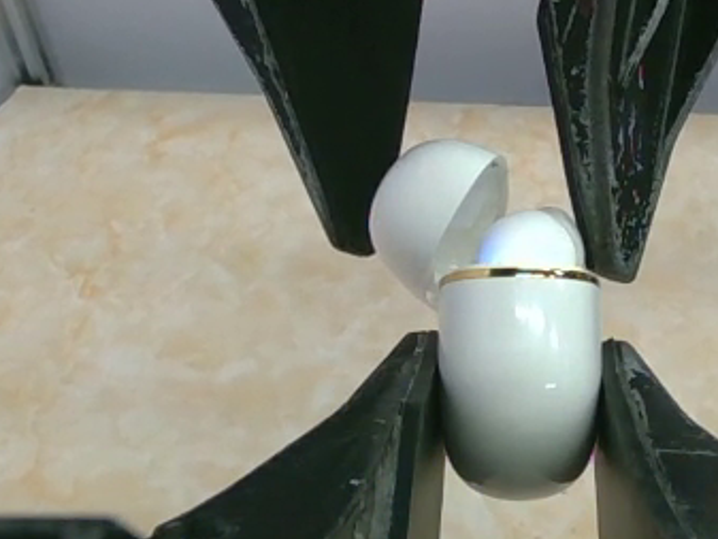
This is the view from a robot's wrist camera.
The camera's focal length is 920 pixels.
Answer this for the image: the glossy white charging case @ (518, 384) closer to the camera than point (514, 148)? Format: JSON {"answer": true}
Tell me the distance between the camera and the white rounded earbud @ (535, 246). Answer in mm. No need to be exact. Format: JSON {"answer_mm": 121}
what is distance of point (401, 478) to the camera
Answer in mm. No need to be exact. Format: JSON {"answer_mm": 95}
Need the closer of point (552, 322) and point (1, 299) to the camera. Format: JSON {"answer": "point (552, 322)"}
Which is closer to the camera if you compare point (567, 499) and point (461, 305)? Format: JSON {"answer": "point (461, 305)"}
